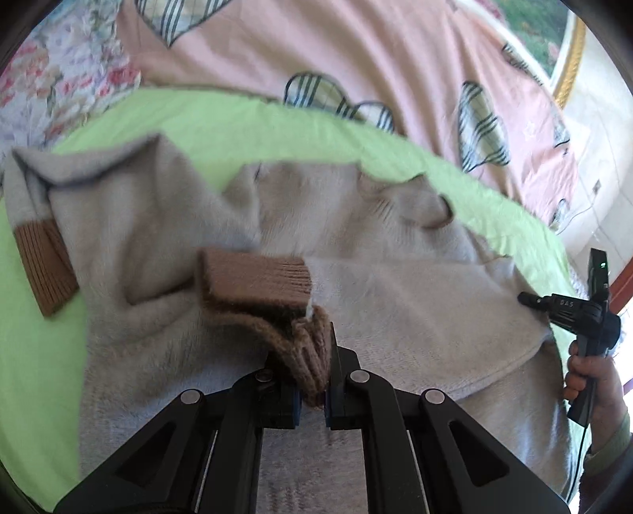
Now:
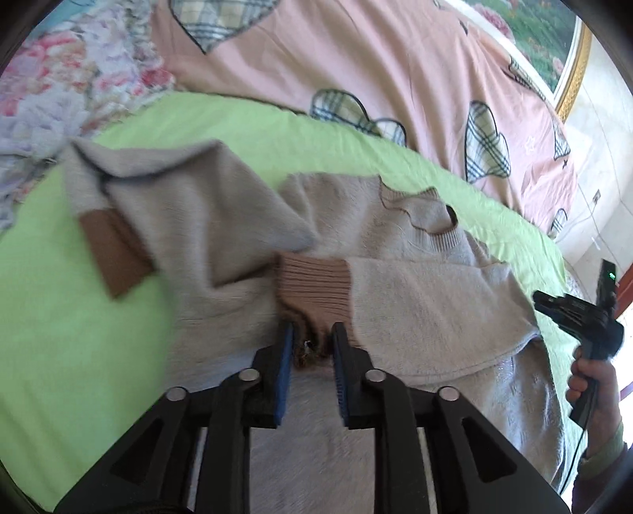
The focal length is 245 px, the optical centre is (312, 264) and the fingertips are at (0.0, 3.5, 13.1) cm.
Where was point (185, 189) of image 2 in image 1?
[118, 191]
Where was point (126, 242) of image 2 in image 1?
[59, 254]
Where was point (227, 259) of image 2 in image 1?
[153, 269]
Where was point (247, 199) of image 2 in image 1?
[181, 196]
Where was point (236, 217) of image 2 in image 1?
[169, 219]
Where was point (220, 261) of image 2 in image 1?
[146, 271]
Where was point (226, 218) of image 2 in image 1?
[161, 220]
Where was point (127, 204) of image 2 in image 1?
[61, 213]
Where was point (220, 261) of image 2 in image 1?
[146, 272]
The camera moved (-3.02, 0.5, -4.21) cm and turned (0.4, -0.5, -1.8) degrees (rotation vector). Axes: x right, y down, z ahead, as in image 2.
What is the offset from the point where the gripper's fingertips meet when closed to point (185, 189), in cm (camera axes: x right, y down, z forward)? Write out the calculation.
In image 1: (118, 191)
Lens distortion: too large to triangulate
Depth by eye ~ 16.5 cm
Right of the camera ~ -9.8 cm
Down from the camera ~ -5.9 cm
Offset = (right, down, depth) - fingertips = (-9.8, -5.9, 16.5) - (0.0, 3.5, 13.1) = (-9.8, -9.4, 3.4) cm
If I closed now, would that point be between the fingertips? no
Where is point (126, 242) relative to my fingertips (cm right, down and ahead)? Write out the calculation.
In image 1: (59, 254)
Lens distortion: too large to triangulate
Depth by eye ~ 13.1 cm
Right of the camera ~ -12.7 cm
Down from the camera ~ -1.5 cm
Offset = (right, down, depth) - fingertips = (-12.7, -1.5, 13.1) - (0.0, 3.5, 13.1) = (-12.7, -5.0, 0.0) cm
If I closed now, would that point be between the fingertips? no
